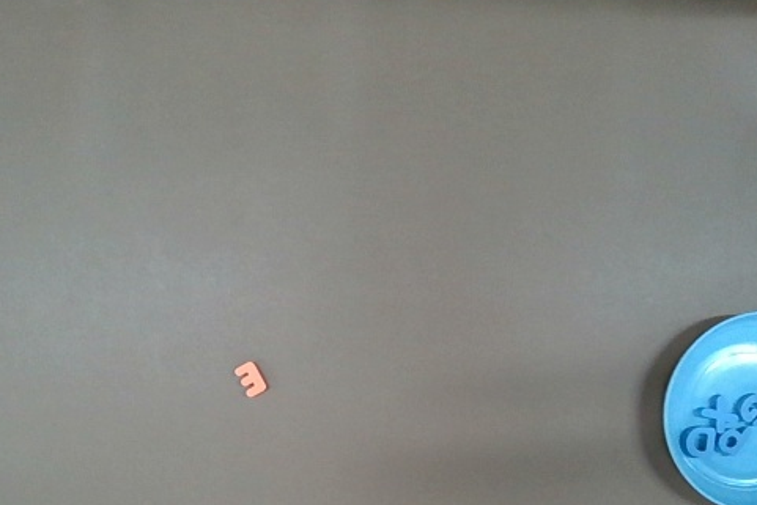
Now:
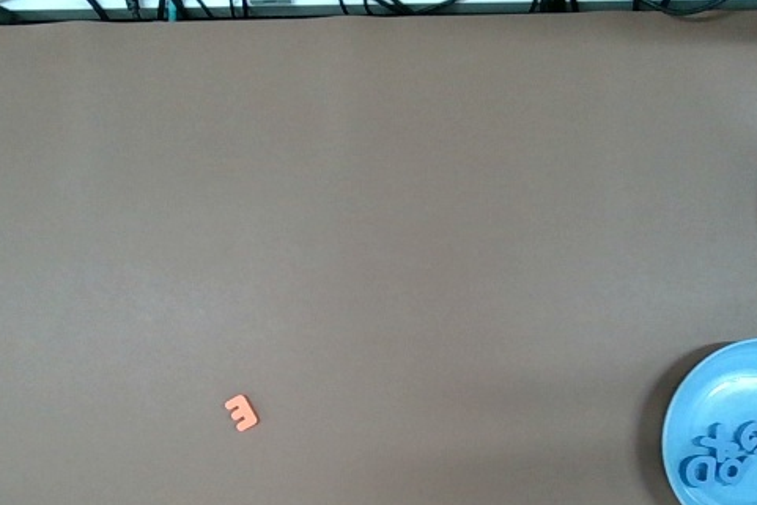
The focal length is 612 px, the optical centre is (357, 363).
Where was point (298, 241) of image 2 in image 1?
[308, 210]
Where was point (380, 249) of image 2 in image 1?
[389, 219]
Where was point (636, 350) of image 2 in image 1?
[640, 322]
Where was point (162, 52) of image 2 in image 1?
[174, 20]
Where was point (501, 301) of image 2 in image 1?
[507, 272]
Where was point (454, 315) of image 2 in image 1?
[461, 285]
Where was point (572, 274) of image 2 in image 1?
[578, 246]
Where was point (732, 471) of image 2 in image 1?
[731, 441]
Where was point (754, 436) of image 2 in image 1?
[754, 408]
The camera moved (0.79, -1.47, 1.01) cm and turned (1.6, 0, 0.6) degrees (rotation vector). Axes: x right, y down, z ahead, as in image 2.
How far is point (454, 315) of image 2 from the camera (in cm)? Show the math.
Same point in image 1: (461, 285)
Lens distortion: small
With the camera's turn undone = (461, 285) rotated by (-1.6, 0, -0.6) degrees = (460, 301)
Disparity in y = 301 - 315 = -14 px
Pixels from centre = 301 - 363 = -62 px
Depth = (focal length * move down - pixels from centre * move ahead) / disparity = (612 * (-1.47) - (-62) * 1.01) / (-14) = (-899.64 - (-62.62)) / (-14) = -837.02 / (-14) = 59.8 cm
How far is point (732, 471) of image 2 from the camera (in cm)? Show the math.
Same point in image 1: (731, 441)
Lens distortion: small
With the camera's turn undone = (731, 441) rotated by (-1.6, 0, -0.6) degrees = (733, 454)
Disparity in y = 454 - 471 = -17 px
Pixels from centre = 454 - 363 = 91 px
Depth = (focal length * move down - pixels from centre * move ahead) / disparity = (612 * (-1.47) - 91 * 1.01) / (-17) = (-899.64 - 91.91) / (-17) = -991.55 / (-17) = 58.3 cm
